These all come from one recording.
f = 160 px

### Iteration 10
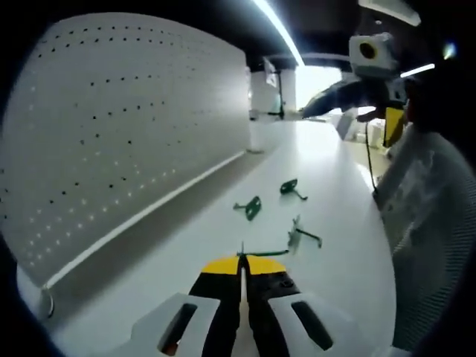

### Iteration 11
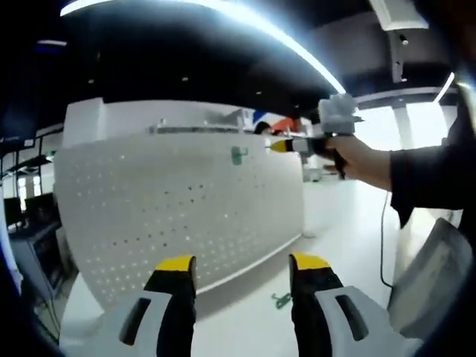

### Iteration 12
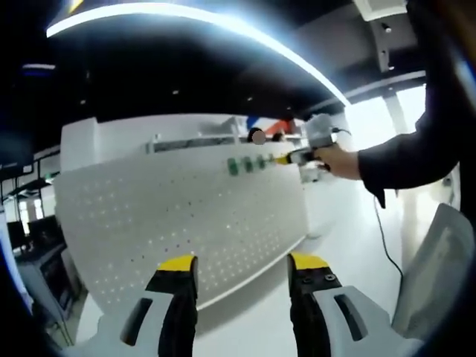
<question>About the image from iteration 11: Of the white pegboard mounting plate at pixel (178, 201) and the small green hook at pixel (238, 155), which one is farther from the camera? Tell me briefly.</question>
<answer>the small green hook</answer>
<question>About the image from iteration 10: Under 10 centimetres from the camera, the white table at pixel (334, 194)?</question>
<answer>No</answer>
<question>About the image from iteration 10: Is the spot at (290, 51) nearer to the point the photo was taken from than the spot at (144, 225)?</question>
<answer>No</answer>
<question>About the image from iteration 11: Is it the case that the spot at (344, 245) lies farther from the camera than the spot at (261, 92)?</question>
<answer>No</answer>
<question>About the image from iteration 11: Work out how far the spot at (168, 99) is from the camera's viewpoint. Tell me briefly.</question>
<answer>About 245.8 centimetres from the camera.</answer>
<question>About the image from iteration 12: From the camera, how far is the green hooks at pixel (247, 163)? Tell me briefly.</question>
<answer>Approximately 42.1 centimetres.</answer>
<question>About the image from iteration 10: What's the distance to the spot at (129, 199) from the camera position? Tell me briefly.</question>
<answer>Around 20.7 centimetres.</answer>
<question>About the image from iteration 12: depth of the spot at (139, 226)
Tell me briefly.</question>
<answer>Roughly 24.5 centimetres.</answer>
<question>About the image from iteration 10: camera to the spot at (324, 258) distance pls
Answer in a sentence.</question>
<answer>The camera is 14.6 centimetres from the spot at (324, 258).</answer>
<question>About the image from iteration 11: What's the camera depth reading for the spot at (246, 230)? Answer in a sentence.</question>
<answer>The depth is 39.8 centimetres.</answer>
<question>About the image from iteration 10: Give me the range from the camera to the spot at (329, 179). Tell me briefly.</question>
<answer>About 32.1 centimetres from the camera.</answer>
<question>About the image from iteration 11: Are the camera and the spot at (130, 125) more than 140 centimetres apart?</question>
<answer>Yes</answer>
